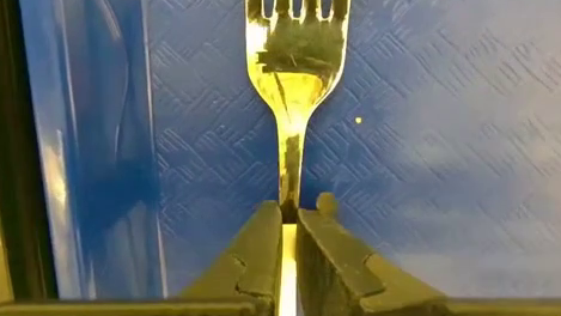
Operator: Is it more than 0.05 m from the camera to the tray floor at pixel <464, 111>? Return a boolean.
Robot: true
